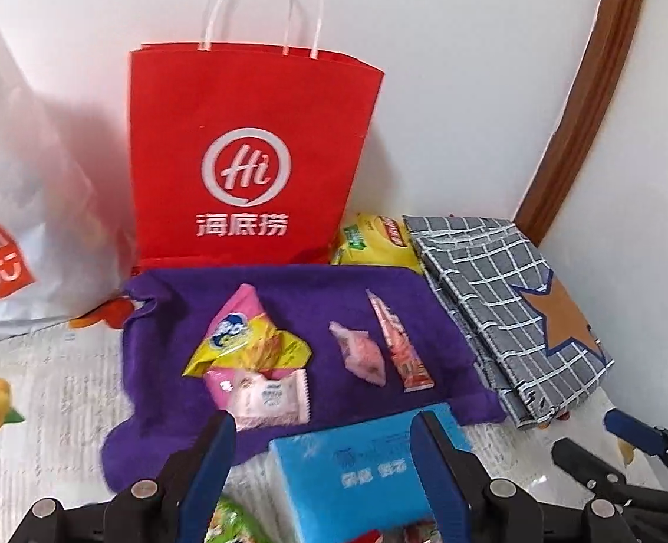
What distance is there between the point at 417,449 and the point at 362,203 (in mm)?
470

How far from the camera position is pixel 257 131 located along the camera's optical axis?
0.31 meters

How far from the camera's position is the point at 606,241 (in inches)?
20.97

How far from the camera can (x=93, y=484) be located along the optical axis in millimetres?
202

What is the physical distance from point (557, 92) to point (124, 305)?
2.482ft

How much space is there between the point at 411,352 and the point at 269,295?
17.2 centimetres

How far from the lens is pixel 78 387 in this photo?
0.27 meters

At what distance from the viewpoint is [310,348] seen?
1.214 feet

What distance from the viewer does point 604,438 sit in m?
0.35

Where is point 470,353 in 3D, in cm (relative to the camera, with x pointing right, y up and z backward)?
(14.7, -8.5, -36.3)

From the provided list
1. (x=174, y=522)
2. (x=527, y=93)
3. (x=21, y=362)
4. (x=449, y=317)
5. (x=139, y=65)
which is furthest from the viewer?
(x=527, y=93)

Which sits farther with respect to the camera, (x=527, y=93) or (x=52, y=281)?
(x=527, y=93)

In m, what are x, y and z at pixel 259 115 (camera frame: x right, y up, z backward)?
(-0.065, 0.143, -0.302)

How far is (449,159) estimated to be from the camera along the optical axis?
0.55 meters

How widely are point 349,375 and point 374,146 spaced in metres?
0.32

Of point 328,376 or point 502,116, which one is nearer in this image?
point 328,376

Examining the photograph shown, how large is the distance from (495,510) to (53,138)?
0.39 m

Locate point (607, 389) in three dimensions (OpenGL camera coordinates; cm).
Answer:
(52.8, -20.0, -52.0)

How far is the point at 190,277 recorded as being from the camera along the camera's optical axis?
376mm

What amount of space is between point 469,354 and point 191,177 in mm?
333

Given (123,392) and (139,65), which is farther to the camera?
(123,392)

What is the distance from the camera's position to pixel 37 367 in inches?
10.41

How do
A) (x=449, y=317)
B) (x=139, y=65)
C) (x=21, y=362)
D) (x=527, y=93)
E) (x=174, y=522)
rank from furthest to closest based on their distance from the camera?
(x=527, y=93), (x=449, y=317), (x=21, y=362), (x=139, y=65), (x=174, y=522)
